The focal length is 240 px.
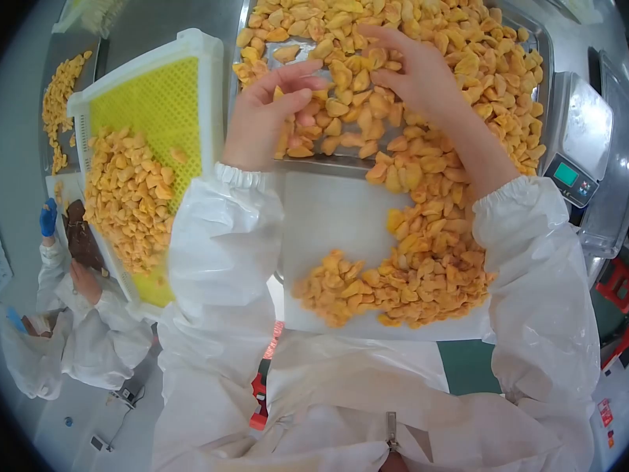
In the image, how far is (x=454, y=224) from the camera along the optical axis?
10.90 inches

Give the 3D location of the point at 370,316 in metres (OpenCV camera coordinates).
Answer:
(0.099, 0.147, 0.414)

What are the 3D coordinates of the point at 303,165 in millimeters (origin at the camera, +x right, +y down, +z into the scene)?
(-15, -94, 312)

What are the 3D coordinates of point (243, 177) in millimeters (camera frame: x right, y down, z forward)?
(-58, -46, 185)

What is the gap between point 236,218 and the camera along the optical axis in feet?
0.63

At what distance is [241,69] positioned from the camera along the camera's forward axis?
0.25 metres

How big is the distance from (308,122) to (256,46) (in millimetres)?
161

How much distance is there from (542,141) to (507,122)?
0.09 meters

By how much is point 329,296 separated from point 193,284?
207 millimetres

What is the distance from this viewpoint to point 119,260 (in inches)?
17.46

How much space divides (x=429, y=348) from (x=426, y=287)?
0.21 metres

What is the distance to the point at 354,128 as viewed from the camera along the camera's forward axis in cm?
29.7

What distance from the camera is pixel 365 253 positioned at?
342 millimetres

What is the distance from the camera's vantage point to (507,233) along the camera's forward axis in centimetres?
16.8

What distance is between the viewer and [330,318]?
39.6 cm

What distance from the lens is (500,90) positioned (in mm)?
200

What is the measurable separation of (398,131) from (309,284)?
252mm
